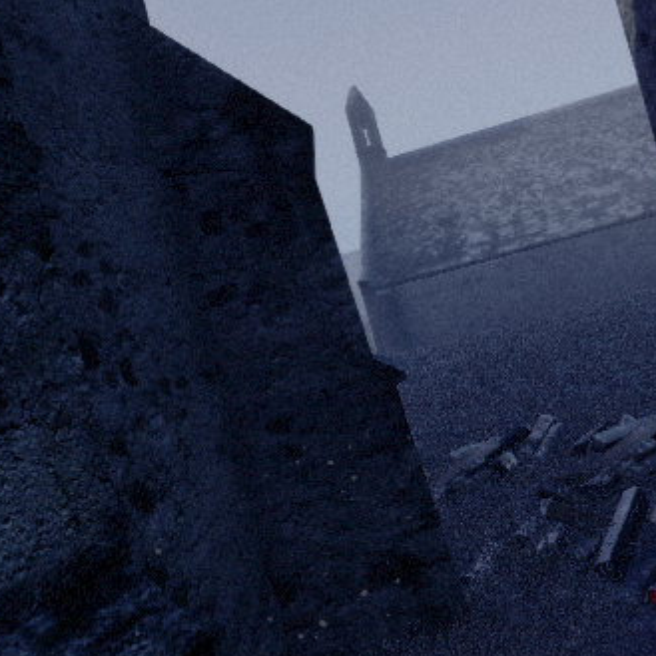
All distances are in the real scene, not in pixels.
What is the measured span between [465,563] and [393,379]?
7.05 feet

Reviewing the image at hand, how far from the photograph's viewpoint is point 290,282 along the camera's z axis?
452 cm

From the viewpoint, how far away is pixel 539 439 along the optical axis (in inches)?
321

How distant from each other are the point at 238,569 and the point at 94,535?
2796mm

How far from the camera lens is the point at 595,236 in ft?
79.5

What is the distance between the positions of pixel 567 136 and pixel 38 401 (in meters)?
30.7

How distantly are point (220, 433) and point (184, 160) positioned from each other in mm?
1868

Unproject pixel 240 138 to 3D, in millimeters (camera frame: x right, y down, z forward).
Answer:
(-597, -1346, 4442)

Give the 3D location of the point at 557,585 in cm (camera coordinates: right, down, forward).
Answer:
(180, 197, 500)

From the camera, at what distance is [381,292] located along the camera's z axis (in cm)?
2633

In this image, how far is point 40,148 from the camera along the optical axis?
3.28 meters

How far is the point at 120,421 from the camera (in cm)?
341

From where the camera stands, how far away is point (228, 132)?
4434 millimetres

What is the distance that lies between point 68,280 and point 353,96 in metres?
31.0

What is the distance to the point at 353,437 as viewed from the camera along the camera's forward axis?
181 inches

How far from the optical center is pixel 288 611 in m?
4.63

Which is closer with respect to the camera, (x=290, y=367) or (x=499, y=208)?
(x=290, y=367)

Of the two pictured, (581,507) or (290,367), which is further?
(581,507)

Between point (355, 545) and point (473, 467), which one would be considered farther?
point (473, 467)

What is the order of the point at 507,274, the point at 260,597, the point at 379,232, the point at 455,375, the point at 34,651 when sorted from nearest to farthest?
the point at 34,651
the point at 260,597
the point at 455,375
the point at 507,274
the point at 379,232

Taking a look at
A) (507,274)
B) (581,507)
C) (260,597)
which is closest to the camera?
(260,597)

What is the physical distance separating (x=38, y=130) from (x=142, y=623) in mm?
2653

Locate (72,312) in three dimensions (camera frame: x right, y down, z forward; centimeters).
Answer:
(-122, -10, 324)
